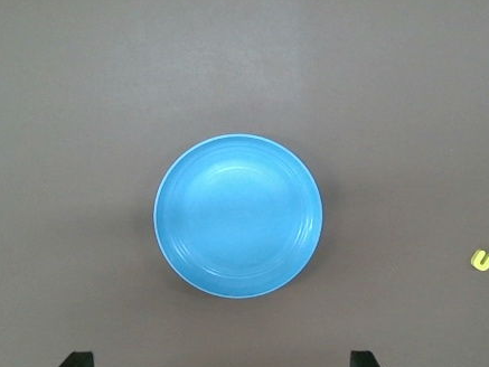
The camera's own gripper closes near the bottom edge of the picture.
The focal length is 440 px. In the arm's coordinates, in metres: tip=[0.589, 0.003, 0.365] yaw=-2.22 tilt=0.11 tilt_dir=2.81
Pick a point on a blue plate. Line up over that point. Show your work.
Blue plate: at (238, 204)
Where the gripper would land: (231, 191)
Offset right in the image ≈ 0.008 m
Offset up in the image ≈ -0.016 m
Image right, in the arm's axes = (cos(yaw), sin(yaw)) = (cos(-2.22), sin(-2.22)) = (-0.605, -0.797)
Image up, in the arm's axes = (-sin(yaw), cos(yaw)) = (0.797, -0.605)
Move = offset right × image right + offset up × image up = 0.008 × (-0.605, -0.797) + (-0.016) × (0.797, -0.605) = (-0.018, 0.003) m
Goal = tip + move = (0.589, 0.003) + (-0.018, 0.003) = (0.571, 0.006) m
Distance to move = √((-0.018)² + 0.003²) = 0.018 m
Lined up before the move (within 0.02 m)? 0.018 < 0.02, so yes
